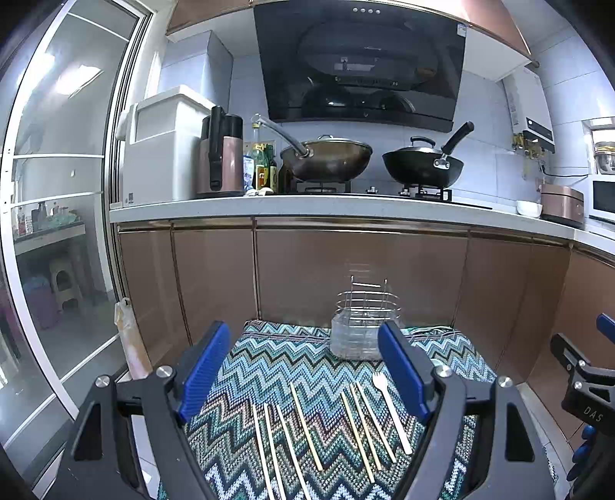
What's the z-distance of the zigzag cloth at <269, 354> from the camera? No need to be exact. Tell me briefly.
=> Roughly 0.49 m.
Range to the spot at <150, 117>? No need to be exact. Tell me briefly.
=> Roughly 0.53 m from the viewpoint.
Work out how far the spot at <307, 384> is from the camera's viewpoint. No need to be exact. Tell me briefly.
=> About 0.40 m.
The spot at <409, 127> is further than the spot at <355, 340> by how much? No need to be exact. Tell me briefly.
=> Just about 0.48 m.
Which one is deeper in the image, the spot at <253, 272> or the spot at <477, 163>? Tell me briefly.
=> Probably the spot at <477, 163>.
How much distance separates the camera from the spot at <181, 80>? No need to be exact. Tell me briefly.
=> I'd estimate 0.69 m.
